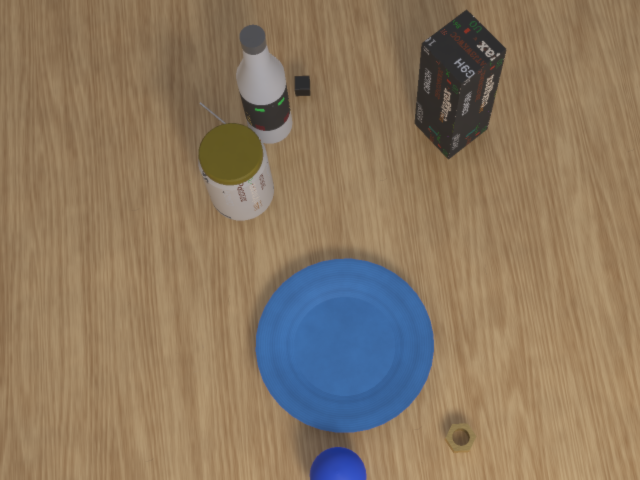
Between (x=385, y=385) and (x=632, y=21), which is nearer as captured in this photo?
(x=385, y=385)

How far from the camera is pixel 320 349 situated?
1.329 m

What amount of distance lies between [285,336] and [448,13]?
512mm

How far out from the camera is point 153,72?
1.474 metres

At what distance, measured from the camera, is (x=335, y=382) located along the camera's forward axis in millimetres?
1315

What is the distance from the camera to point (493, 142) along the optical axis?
1416 millimetres

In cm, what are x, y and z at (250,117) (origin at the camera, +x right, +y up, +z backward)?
(-8.9, 15.8, -137.0)

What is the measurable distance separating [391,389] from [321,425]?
3.80 inches

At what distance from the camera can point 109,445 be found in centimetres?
130.6

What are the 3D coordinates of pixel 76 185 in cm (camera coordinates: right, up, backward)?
(-32.5, 7.3, -142.3)

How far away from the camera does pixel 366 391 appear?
1.309 metres

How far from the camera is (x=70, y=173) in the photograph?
1.429 metres

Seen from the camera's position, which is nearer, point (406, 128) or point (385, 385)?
point (385, 385)

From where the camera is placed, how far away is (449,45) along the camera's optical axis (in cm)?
122.4

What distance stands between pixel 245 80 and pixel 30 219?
358 millimetres

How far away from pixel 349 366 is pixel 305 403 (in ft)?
0.237

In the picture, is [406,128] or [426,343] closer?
[426,343]
